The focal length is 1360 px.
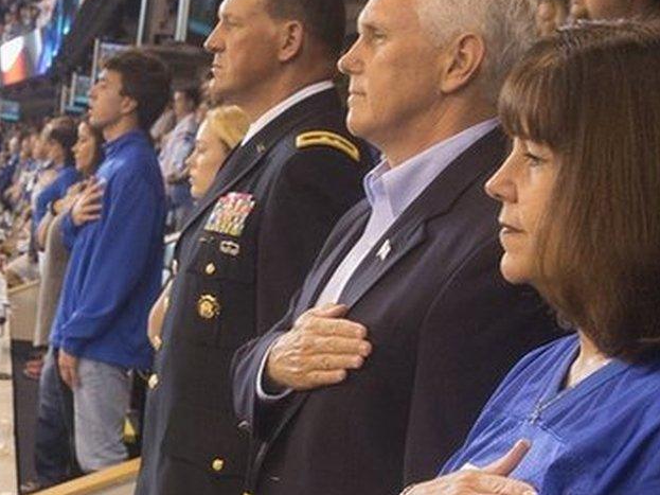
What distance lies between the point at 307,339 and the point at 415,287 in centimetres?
13

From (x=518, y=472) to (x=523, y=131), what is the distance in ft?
0.75

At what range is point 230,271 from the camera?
1.83 metres

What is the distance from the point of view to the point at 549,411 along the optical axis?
0.92m

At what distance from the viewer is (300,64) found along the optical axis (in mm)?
1975

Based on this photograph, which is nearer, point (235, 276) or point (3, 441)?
point (235, 276)

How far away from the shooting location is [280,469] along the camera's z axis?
4.80 feet

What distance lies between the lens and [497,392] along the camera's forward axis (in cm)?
108

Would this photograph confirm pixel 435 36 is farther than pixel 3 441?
No

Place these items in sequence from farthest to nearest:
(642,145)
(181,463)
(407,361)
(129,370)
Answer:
(129,370) > (181,463) > (407,361) > (642,145)

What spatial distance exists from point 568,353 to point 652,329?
16cm

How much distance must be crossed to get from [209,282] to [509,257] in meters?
0.92

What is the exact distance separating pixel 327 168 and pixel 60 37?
41.4 ft

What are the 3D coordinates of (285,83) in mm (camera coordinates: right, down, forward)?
(-65, -239, 1974)

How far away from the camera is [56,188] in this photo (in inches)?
211

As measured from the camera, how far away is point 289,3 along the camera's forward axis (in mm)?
1966

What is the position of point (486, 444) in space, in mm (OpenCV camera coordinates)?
(118, 149, 1028)

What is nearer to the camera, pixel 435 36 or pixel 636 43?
pixel 636 43

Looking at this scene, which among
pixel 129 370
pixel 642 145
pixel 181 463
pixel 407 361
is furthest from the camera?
pixel 129 370

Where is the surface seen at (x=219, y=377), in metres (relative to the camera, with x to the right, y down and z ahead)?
(-0.15, 0.18, 1.85)

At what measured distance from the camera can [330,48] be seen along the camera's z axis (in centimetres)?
200

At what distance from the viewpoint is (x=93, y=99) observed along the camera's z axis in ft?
11.3

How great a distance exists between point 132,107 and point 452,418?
7.42 feet
